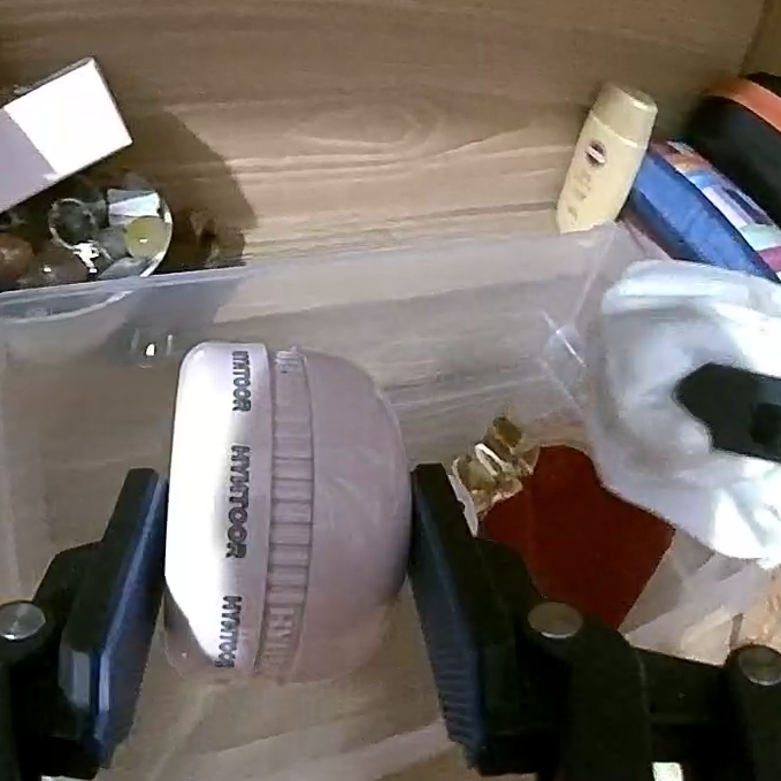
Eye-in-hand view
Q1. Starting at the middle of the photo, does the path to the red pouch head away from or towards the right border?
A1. Towards.

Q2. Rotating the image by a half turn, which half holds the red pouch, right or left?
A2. Left.

